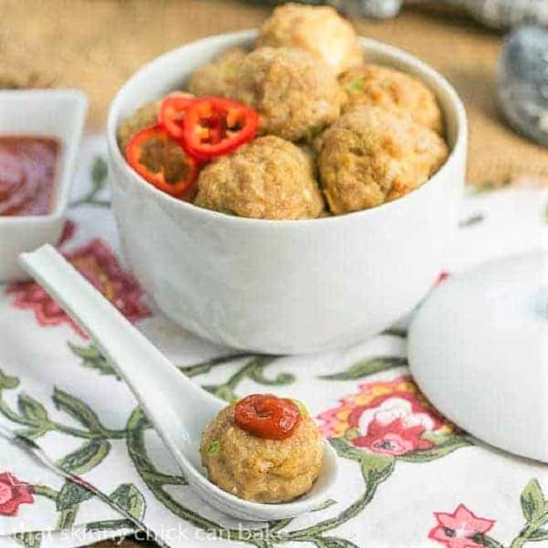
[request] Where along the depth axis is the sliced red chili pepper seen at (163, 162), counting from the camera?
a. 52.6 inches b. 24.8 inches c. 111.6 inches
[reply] b
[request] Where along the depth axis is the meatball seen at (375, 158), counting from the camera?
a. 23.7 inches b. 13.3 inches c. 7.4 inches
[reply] a
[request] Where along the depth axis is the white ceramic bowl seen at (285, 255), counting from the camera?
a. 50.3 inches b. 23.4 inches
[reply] b
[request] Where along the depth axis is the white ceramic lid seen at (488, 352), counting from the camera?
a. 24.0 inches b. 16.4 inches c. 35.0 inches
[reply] a
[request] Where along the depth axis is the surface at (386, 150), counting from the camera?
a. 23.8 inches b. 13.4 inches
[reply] a
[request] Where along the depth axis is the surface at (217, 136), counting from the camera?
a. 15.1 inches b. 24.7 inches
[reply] b
